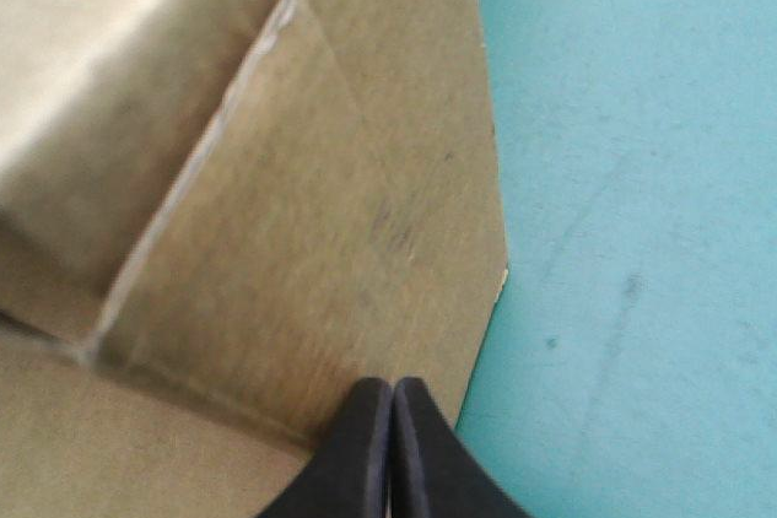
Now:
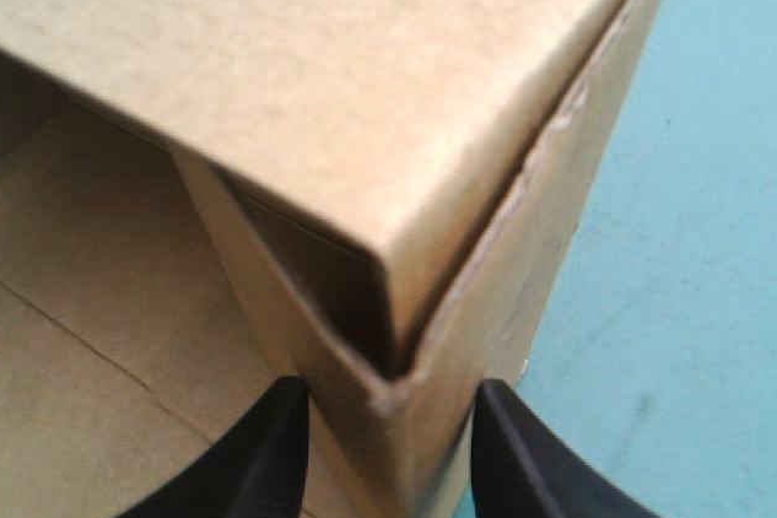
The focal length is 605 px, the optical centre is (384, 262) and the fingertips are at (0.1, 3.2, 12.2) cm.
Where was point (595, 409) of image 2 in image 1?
[583, 301]
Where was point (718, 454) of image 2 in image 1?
[714, 316]
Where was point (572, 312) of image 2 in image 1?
[545, 212]
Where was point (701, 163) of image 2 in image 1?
[652, 25]
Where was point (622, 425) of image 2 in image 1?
[613, 310]
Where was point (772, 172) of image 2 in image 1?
[726, 16]
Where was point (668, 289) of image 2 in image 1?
[638, 164]
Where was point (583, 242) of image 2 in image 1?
[545, 139]
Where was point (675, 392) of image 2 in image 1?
[661, 266]
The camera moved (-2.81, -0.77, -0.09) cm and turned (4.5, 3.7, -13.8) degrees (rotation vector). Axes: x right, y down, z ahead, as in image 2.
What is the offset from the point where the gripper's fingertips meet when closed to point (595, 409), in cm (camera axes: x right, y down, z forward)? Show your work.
Match in image 1: (583, 301)
Lens distortion: small
With the camera's turn undone = (583, 301) rotated by (-4.5, -3.7, 13.8) degrees = (522, 389)
Shift in x = 522 - 595 = -73 px
Pixels from centre = 522 - 384 = 138 px
Depth = (focal length * move right - pixels from centre * move ahead) / shift = (605 * (-2.81) - 138 * (-0.09)) / (-73) = (-1700.05 - (-12.42)) / (-73) = -1687.63 / (-73) = 23.1 cm
Right of the camera = (x - centre x) * depth / focal length = (595 - 384) * 23.1 / 605 = 8.1 cm
Down from the camera = (y - centre y) * depth / focal length = (409 - 262) * 23.1 / 605 = 5.6 cm
From the fingertips = (right, down, depth) - fingertips = (8.1, 5.6, 23.1) - (0.1, 3.2, 12.2) = (8.0, 2.4, 10.9) cm
Would the fingertips close on that exact spot? no
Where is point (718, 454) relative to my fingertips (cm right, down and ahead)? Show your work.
Match in image 1: (714, 316)
Lens distortion: small
With the camera's turn undone = (714, 316) rotated by (-4.5, -3.7, 13.8) degrees = (642, 433)
Shift in x = 642 - 718 = -76 px
Pixels from centre = 642 - 384 = 258 px
Depth = (focal length * move right - pixels from centre * move ahead) / shift = (605 * (-2.81) - 258 * (-0.09)) / (-76) = (-1700.05 - (-23.22)) / (-76) = -1676.83 / (-76) = 22.1 cm
Right of the camera = (x - centre x) * depth / focal length = (718 - 384) * 22.1 / 605 = 12.2 cm
Down from the camera = (y - centre y) * depth / focal length = (454 - 262) * 22.1 / 605 = 7.0 cm
From the fingertips = (right, down, depth) - fingertips = (12.2, 7.0, 22.1) - (0.1, 3.2, 12.2) = (12.1, 3.8, 9.9) cm
Would the fingertips close on that exact spot? no
